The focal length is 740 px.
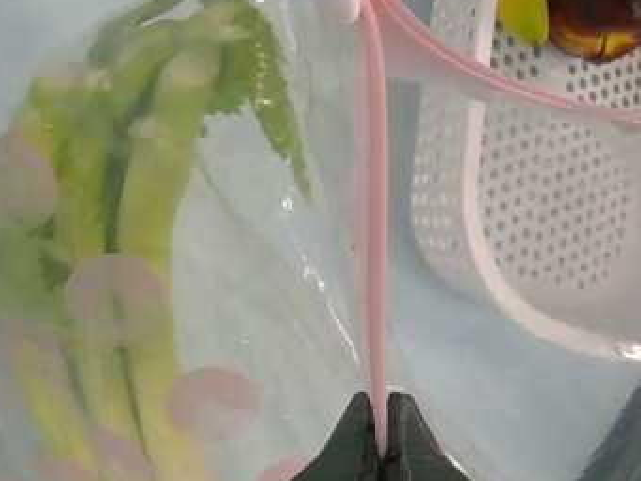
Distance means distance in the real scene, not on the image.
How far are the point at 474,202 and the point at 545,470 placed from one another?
0.222 metres

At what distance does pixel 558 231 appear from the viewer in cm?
46.6

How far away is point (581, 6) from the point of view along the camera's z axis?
42.3 centimetres

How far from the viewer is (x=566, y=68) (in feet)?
1.564

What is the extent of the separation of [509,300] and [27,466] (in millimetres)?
228

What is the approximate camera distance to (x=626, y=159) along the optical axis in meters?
0.500

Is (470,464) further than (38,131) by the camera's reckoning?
Yes

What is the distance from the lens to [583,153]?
0.481 m

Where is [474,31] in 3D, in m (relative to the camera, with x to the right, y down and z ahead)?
(0.072, -0.098, 0.350)

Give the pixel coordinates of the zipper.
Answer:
(374, 206)

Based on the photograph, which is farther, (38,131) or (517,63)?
(517,63)

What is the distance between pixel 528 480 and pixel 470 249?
20.0 centimetres

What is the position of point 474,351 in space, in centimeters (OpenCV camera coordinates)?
(9.2, 6.6, 43.6)

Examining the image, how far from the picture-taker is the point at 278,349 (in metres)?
0.381

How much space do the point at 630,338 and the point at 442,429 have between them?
0.390ft

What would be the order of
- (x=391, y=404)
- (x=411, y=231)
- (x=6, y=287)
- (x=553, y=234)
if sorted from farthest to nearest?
(x=553, y=234) → (x=411, y=231) → (x=6, y=287) → (x=391, y=404)

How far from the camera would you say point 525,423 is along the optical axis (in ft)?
1.488

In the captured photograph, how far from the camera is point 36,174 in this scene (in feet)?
1.050
